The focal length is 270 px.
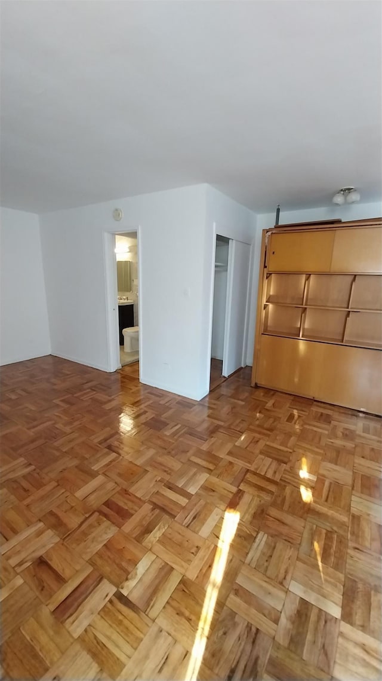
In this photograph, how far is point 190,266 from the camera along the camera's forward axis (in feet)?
9.73

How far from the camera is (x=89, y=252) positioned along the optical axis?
3.90m

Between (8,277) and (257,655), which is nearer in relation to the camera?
(257,655)

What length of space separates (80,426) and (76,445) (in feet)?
1.02

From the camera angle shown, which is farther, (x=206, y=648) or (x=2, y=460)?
(x=2, y=460)

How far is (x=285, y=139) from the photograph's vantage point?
5.97ft

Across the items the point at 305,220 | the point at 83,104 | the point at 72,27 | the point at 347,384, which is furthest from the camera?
the point at 305,220

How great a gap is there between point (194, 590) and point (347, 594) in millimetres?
741

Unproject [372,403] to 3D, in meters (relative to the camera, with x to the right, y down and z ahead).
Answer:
(2.02, 0.70, 2.96)

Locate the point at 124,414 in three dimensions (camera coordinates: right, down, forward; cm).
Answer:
(-72, 80, 288)

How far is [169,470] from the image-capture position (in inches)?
81.5

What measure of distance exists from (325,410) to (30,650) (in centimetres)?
302

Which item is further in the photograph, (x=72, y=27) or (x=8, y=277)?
(x=8, y=277)

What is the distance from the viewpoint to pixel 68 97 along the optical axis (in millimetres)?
1457

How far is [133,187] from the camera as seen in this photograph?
115 inches

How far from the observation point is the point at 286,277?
11.6 feet

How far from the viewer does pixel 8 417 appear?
2.78 meters

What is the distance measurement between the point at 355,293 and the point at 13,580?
3.71 metres

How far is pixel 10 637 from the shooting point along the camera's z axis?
1.10 meters

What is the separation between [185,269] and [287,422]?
2.00m

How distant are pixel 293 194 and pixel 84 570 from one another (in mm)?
3689

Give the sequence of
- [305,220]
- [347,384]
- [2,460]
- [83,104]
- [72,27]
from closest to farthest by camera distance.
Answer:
[72,27] < [83,104] < [2,460] < [347,384] < [305,220]

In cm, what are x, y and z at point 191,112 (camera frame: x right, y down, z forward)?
(0, -133, 156)
